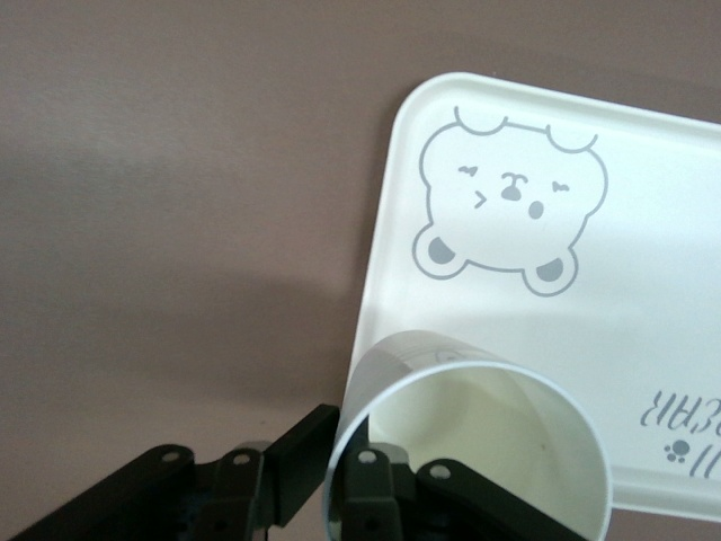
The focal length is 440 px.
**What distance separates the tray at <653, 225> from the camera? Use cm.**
24.0cm

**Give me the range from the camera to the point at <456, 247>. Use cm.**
23.7cm

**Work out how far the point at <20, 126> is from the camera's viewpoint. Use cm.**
22.1cm

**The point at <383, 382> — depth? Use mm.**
133mm

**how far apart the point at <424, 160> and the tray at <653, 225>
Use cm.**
13.4cm

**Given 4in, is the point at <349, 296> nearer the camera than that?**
no

